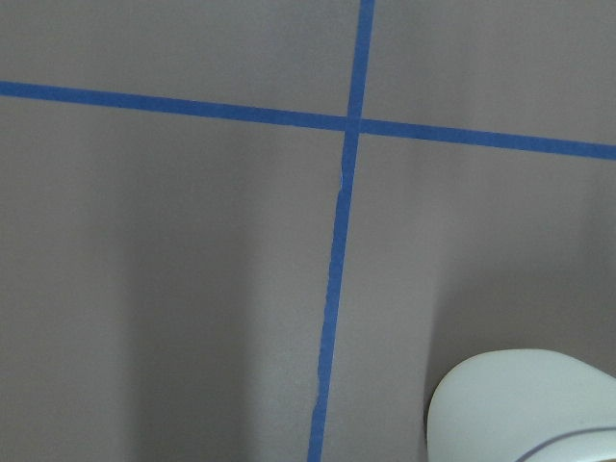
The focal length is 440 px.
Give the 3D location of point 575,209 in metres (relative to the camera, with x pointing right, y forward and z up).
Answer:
(0.189, 0.317, 0.014)

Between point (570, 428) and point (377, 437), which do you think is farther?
point (377, 437)

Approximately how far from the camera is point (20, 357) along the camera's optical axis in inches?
12.78

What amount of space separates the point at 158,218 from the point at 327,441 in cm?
20.5

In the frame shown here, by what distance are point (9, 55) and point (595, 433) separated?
0.413m

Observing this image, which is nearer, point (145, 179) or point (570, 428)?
point (570, 428)

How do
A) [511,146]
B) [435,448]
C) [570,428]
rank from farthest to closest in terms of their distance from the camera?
[511,146] > [435,448] > [570,428]

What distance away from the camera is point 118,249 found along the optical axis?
0.318 metres

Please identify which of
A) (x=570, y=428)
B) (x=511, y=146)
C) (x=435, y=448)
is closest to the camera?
(x=570, y=428)

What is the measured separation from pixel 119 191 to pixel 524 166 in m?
0.286

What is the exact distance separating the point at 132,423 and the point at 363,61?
31.0 centimetres

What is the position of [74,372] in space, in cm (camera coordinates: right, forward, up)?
(-17.2, 32.6, -10.4)

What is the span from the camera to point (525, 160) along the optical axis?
0.314m

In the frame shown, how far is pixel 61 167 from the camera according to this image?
12.34 inches

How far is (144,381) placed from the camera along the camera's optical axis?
326 mm

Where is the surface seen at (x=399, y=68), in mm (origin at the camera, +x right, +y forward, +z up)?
(63, 308, 111)

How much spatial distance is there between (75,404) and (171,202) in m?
0.167

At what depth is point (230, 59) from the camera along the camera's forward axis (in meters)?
0.308

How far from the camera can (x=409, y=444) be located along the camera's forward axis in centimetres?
33.0

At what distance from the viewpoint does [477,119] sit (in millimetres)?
311

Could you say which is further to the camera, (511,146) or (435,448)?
(511,146)

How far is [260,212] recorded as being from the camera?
31.6 centimetres

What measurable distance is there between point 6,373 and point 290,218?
23.9 centimetres
